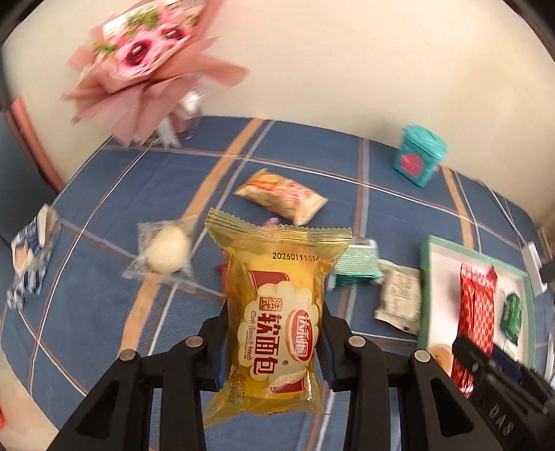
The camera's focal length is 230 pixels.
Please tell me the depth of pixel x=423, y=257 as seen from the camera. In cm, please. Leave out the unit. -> 24.7
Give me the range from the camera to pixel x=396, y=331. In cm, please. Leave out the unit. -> 20.9
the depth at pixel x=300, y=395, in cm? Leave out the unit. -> 7.5
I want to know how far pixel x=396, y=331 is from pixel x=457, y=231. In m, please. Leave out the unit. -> 0.214
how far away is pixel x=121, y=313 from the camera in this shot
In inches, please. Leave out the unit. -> 8.3
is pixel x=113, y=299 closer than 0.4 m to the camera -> Yep
